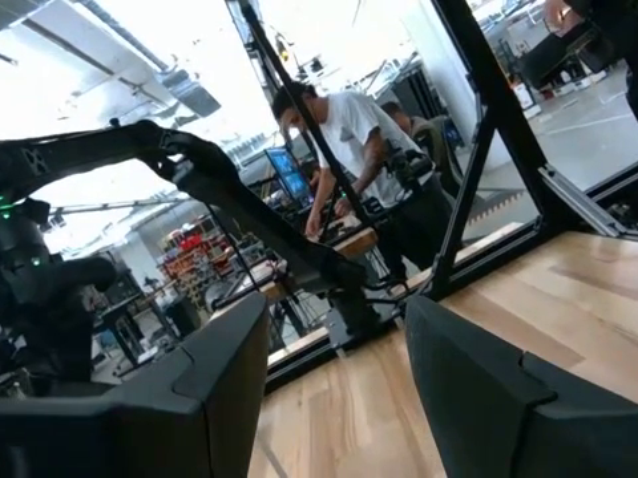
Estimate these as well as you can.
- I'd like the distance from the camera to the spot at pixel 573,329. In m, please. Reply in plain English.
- The spot at pixel 573,329 lies at roughly 0.441 meters from the camera.
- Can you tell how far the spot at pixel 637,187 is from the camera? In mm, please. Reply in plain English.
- The distance from the camera to the spot at pixel 637,187 is 798 millimeters.
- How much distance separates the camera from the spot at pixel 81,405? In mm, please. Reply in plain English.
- In this image, the depth of the spot at pixel 81,405 is roughly 35 millimeters.
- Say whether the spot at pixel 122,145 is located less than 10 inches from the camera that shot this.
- no
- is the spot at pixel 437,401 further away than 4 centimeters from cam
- yes
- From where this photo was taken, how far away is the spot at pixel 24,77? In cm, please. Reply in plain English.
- The camera sees the spot at pixel 24,77 at a depth of 340.5 centimeters.
